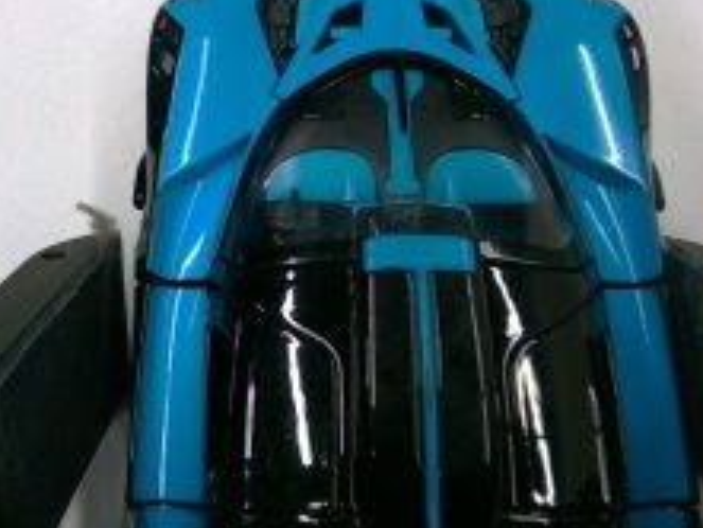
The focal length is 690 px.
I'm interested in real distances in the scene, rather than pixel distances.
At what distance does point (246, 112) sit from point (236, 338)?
26mm

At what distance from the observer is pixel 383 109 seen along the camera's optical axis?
0.258 ft

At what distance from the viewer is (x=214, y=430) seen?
0.228 ft

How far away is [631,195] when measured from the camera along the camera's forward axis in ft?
0.25

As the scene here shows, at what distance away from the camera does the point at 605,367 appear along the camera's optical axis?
0.07 metres

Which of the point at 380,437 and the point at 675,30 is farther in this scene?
the point at 675,30

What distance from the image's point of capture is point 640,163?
78 millimetres

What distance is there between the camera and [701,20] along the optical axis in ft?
0.41

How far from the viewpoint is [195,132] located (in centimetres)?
7.6

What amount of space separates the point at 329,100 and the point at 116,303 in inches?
1.47

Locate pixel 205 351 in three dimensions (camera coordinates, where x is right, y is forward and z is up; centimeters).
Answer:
(-1.5, 7.0, -0.9)

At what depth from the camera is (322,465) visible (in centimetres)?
6.4

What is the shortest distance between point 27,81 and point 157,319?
0.07m

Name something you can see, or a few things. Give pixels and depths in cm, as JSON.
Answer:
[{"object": "car", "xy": [396, 160], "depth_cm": 7.6}]

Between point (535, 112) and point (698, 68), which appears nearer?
point (535, 112)

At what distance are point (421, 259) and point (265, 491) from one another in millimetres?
26

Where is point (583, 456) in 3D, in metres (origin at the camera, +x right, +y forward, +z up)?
(0.022, 0.068, -0.018)
